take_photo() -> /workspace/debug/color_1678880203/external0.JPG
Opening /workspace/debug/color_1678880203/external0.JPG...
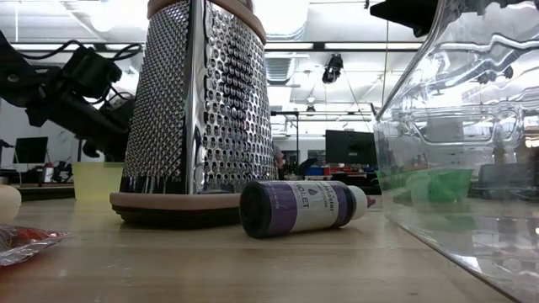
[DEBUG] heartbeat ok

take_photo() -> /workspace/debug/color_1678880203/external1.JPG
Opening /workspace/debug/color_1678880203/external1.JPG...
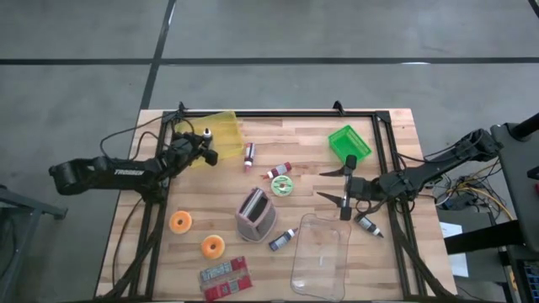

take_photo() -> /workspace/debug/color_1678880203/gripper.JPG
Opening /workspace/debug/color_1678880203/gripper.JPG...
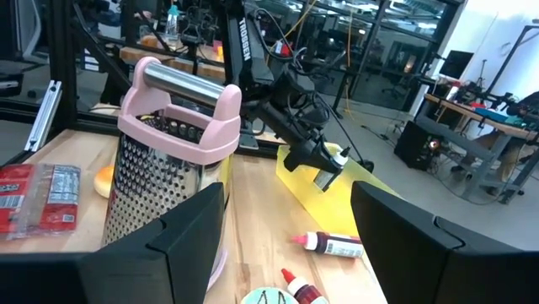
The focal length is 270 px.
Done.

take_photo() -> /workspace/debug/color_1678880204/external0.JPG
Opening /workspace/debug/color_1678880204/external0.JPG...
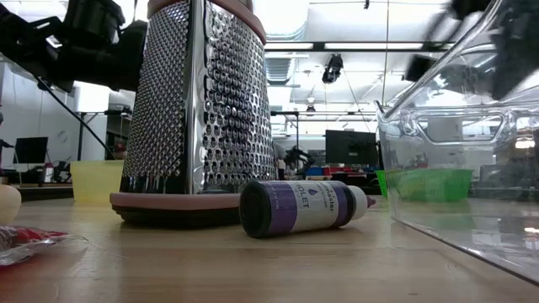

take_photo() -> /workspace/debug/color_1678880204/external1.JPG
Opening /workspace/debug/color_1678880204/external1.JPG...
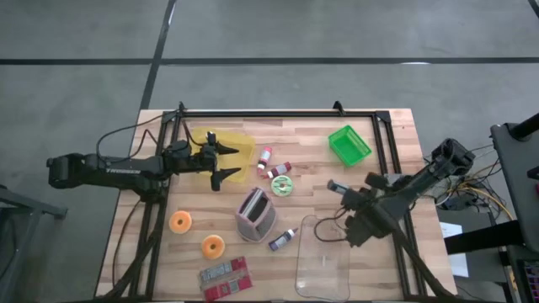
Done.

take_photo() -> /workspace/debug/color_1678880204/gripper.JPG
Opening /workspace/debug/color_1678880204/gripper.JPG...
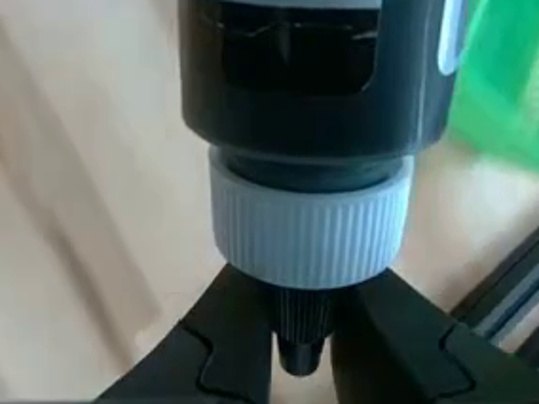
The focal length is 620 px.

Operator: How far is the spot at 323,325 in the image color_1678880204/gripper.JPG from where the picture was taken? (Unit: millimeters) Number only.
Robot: 90
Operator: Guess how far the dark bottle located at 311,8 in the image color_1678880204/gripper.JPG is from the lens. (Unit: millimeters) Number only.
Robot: 65
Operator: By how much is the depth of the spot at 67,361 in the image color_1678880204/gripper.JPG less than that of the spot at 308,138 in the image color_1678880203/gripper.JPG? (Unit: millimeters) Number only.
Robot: 326
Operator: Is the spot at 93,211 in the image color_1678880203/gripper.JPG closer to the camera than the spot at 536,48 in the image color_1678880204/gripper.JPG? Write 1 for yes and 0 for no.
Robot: 0
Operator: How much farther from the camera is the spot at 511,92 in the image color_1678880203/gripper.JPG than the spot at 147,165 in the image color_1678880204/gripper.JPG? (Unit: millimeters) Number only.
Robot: 3320
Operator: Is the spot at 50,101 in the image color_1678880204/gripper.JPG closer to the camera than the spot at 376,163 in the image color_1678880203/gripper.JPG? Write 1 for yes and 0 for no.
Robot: 1
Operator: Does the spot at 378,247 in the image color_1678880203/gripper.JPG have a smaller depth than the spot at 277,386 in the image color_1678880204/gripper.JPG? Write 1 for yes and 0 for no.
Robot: 1
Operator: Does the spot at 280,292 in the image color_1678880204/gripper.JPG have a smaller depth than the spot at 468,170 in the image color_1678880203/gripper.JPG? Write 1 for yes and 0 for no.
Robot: 1
